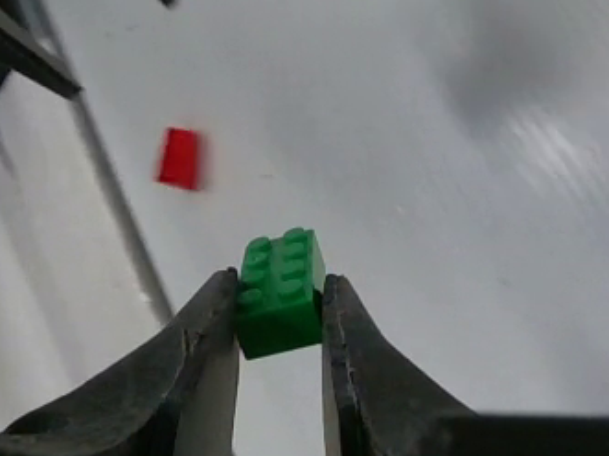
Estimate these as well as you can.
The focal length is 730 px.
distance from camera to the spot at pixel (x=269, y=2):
36.0 cm.
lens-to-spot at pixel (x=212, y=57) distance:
39.1 cm.
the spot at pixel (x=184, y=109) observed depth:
40.9 cm.
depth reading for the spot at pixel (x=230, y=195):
38.9 cm.
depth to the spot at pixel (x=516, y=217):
28.5 cm.
